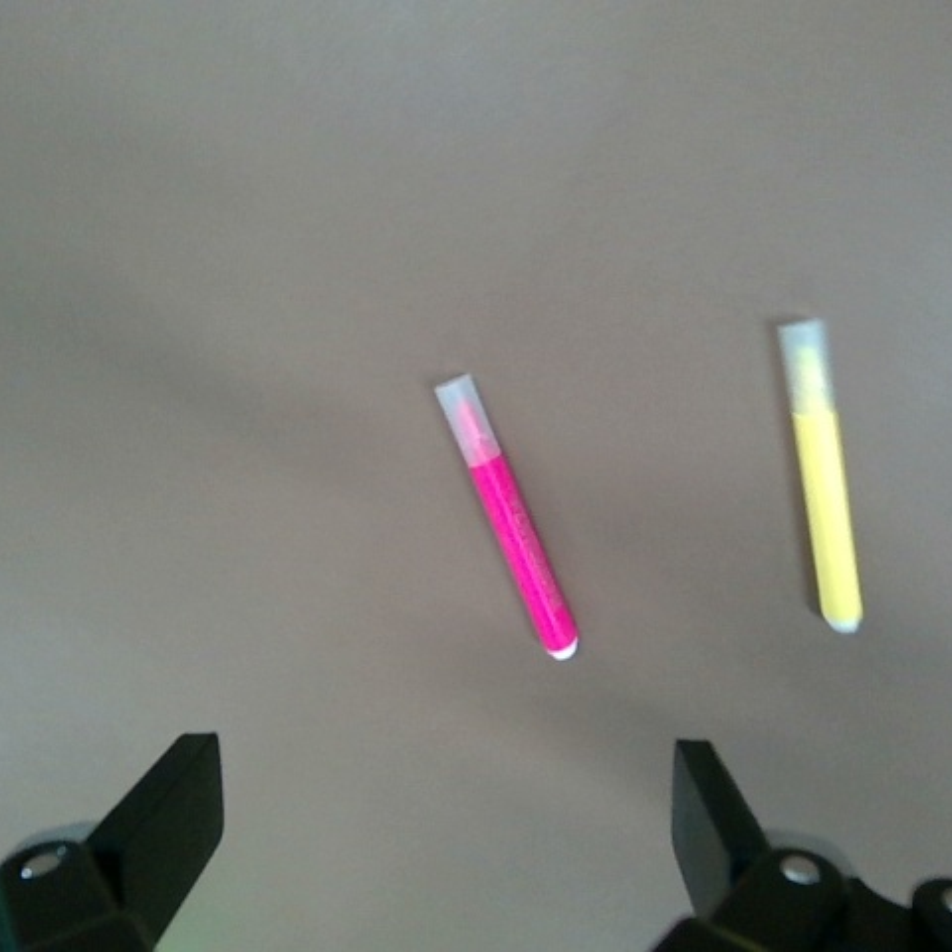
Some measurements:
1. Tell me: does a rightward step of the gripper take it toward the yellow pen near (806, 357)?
Yes
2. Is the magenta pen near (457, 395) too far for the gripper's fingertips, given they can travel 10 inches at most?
No
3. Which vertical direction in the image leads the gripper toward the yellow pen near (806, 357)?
Up
